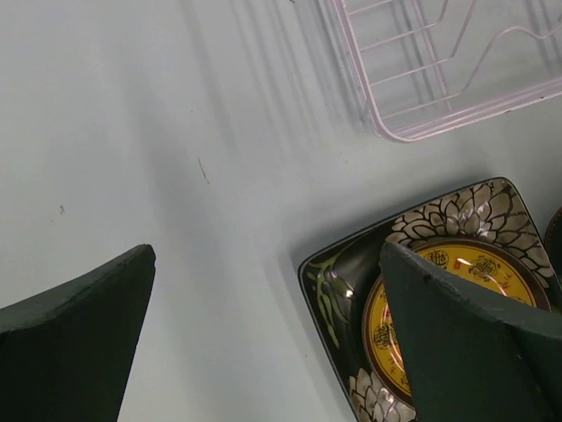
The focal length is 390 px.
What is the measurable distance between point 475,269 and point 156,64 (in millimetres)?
329

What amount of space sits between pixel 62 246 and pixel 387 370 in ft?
1.029

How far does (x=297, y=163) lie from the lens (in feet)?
1.146

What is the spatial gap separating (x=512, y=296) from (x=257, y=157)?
0.244 metres

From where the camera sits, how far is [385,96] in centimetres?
34.3

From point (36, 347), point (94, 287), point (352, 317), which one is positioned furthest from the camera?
point (352, 317)

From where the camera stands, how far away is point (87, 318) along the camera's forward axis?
0.313 ft

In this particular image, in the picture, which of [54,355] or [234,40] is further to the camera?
[234,40]

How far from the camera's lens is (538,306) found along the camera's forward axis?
324 mm

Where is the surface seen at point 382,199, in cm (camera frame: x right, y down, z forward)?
(8.9, -1.0, 34.7)

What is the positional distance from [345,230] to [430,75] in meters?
0.153

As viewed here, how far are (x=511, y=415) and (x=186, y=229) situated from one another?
31.2cm

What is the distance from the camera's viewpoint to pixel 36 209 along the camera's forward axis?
0.359 metres

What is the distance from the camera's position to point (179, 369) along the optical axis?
0.361 metres

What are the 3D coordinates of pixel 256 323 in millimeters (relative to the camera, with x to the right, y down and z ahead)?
(-22, 102, 357)

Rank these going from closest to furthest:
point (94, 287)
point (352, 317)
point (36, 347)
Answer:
point (36, 347)
point (94, 287)
point (352, 317)

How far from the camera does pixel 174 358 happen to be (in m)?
0.361

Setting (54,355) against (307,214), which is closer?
(54,355)

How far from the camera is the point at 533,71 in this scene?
0.337m

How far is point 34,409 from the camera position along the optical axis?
75 mm

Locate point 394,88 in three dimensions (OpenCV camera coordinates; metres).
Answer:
(0.099, -0.107, 0.343)

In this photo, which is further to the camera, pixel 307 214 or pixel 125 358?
pixel 307 214

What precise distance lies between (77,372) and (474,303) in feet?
0.304
